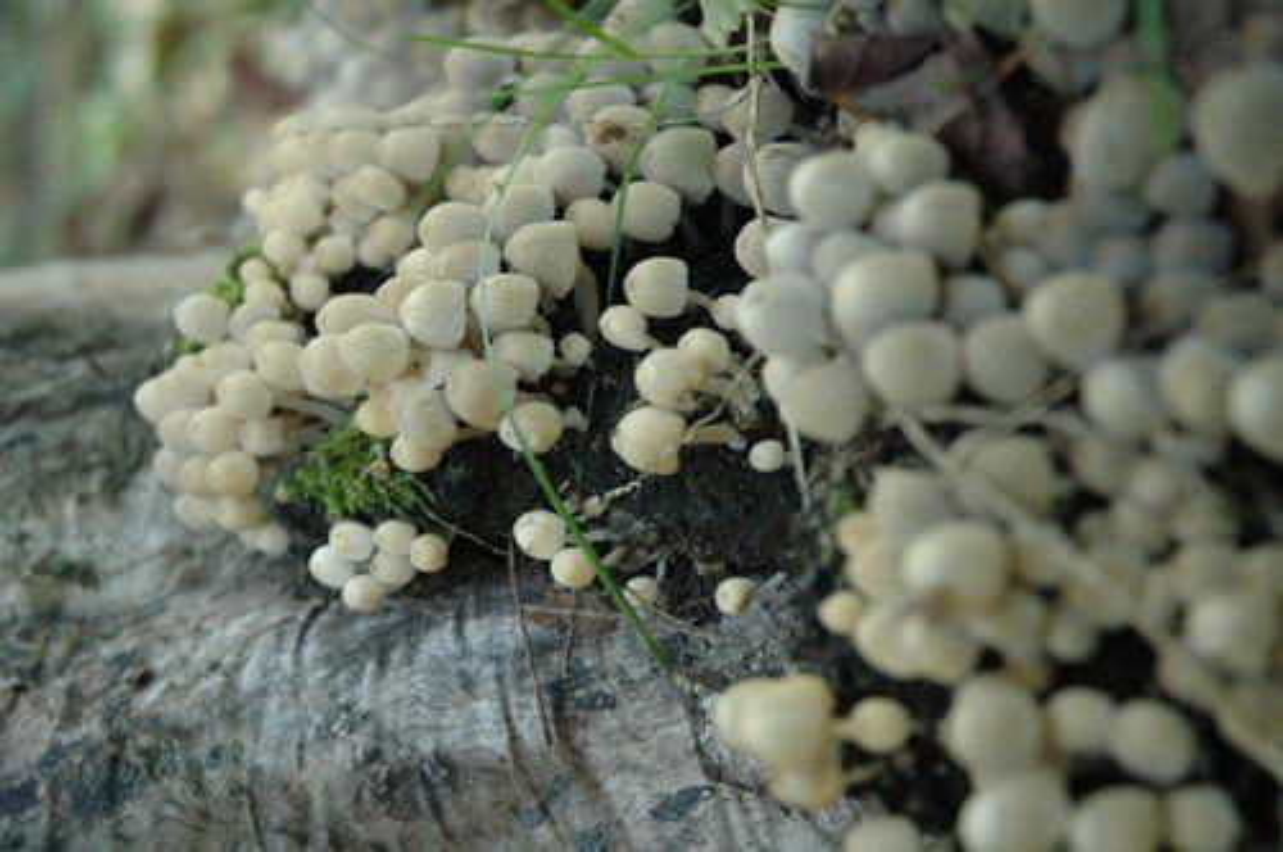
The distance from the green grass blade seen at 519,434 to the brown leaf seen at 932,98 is 5.4 cm.
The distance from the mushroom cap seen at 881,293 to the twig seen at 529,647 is 6.6 cm.
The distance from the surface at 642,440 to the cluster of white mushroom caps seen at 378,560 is 3.8 cm.
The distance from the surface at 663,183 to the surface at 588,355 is 2.0 cm.
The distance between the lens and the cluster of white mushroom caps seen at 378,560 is 23.1 cm.
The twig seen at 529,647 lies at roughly 22.7 cm from the camera.
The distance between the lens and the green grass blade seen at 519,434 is 21.2 cm.
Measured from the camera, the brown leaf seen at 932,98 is 19.5 cm away.
